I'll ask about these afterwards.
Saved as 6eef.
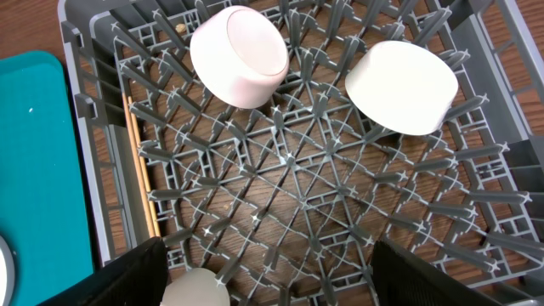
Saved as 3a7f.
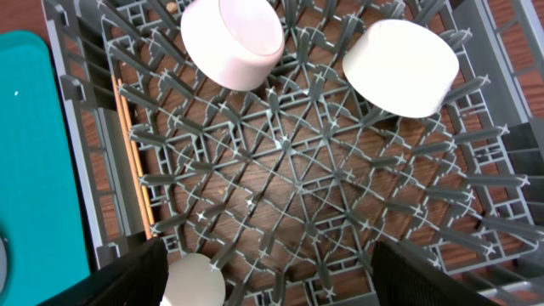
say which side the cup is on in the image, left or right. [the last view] Right
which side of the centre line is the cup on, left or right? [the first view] Right
